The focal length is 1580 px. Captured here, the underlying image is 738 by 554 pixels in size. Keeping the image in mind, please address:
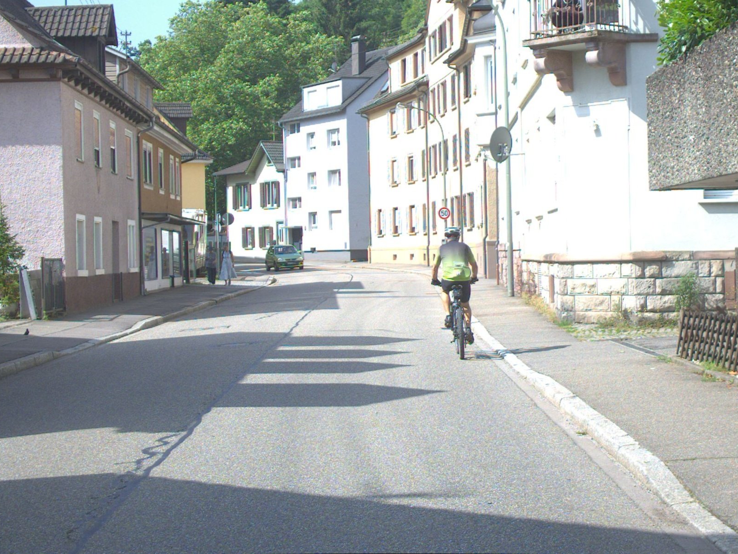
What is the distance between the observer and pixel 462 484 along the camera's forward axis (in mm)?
10142

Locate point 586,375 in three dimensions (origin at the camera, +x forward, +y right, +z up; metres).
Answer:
(17.26, 2.38, -1.07)

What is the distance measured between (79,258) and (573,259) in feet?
43.9

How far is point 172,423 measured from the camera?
13.9 m

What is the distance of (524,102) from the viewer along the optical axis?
4197cm

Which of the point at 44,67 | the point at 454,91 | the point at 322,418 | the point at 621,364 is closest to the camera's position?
the point at 322,418

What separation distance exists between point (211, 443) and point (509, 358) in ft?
31.3

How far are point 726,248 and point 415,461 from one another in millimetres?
15640

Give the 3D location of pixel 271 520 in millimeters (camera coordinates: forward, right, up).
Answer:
(8878, -545, -1357)

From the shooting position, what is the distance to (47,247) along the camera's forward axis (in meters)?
35.8

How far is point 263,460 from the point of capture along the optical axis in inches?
448

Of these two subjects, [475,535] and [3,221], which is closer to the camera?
[475,535]

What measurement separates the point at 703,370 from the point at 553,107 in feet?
52.0

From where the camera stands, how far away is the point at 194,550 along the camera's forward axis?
313 inches

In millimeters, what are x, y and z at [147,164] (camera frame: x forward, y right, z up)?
(47175, -6601, 3343)

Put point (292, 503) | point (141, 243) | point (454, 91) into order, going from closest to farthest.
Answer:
point (292, 503) < point (141, 243) < point (454, 91)

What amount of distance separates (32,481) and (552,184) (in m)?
23.5

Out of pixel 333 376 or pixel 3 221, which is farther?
pixel 3 221

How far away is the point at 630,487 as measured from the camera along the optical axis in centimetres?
999

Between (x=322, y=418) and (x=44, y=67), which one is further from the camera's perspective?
(x=44, y=67)

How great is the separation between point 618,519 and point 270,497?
2143 millimetres

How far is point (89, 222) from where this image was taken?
3709cm

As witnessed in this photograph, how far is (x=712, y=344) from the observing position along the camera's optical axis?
17148 millimetres
